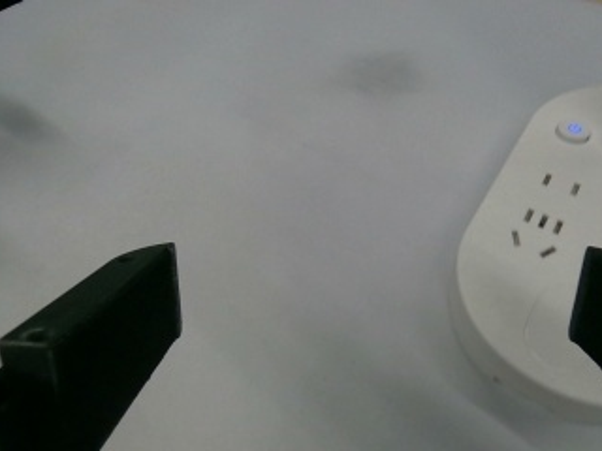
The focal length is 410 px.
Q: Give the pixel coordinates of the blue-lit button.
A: <572, 130>
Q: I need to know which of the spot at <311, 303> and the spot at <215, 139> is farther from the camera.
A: The spot at <215, 139>.
